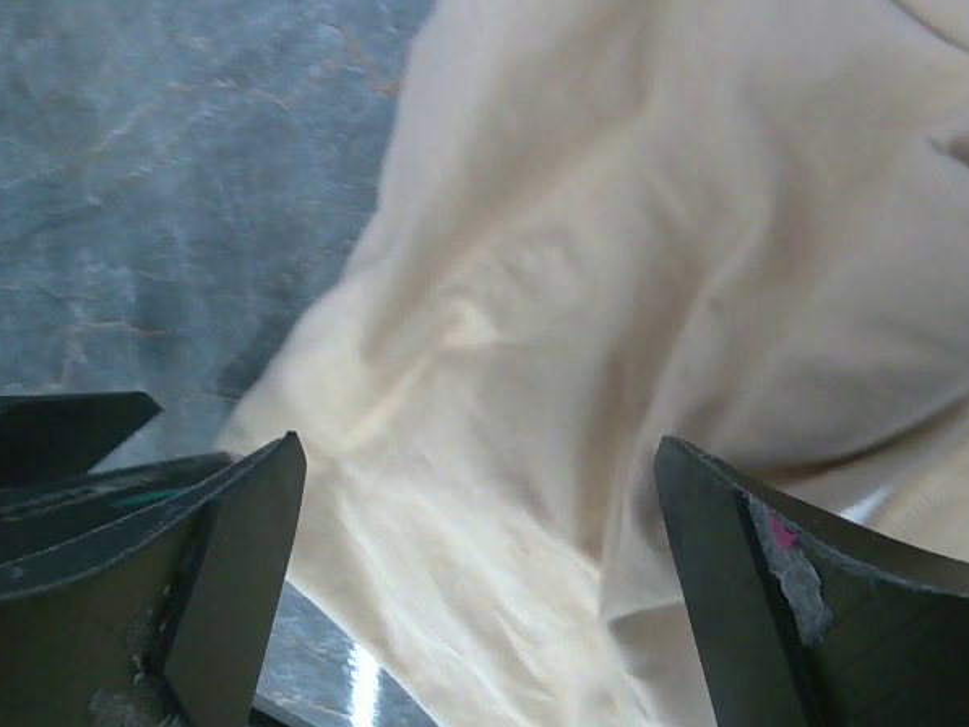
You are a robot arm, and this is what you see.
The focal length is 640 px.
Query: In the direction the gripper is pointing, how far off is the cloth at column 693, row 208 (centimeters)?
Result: 4.8
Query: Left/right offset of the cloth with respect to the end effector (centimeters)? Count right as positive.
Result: 5.3
